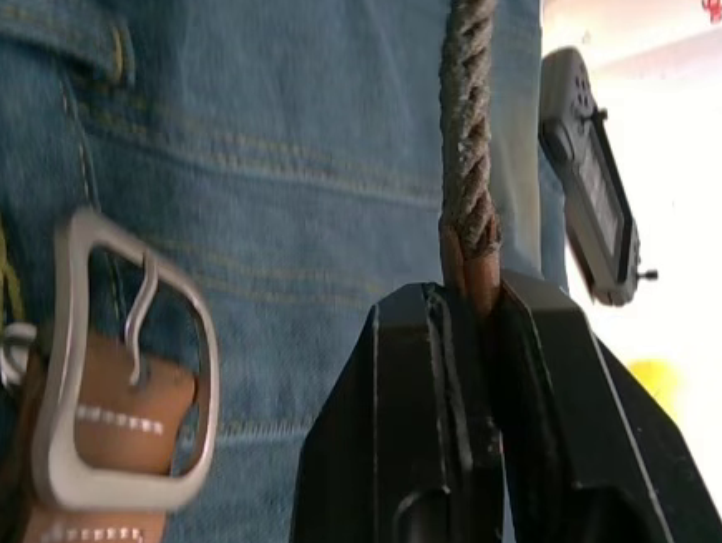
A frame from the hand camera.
3D dist the spot at pixel <47, 130> to the spot at pixel <566, 44>:
20.5 inches.
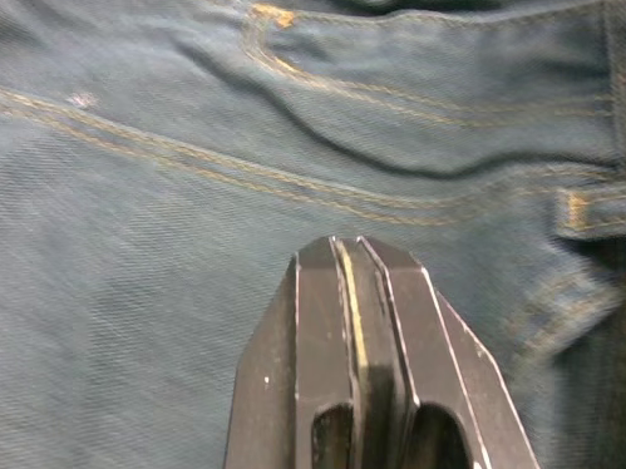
3D dist the spot at pixel <127, 206> to the spot at pixel <543, 237>:
5.2 inches.
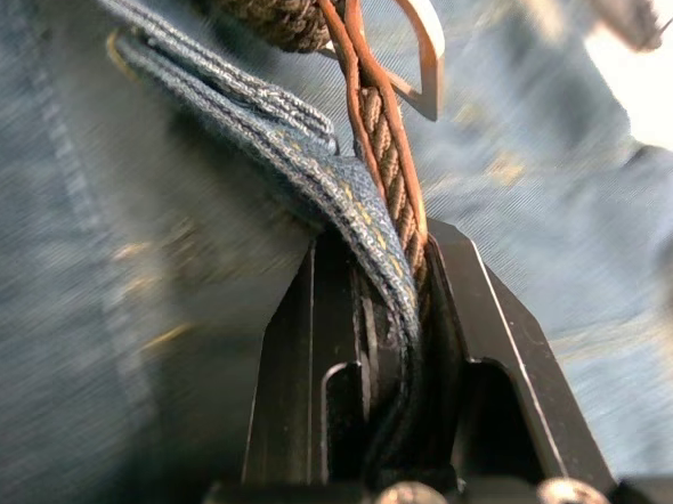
3D dist the spot at pixel <358, 179> to the spot at pixel <290, 0>:
2.2 inches.
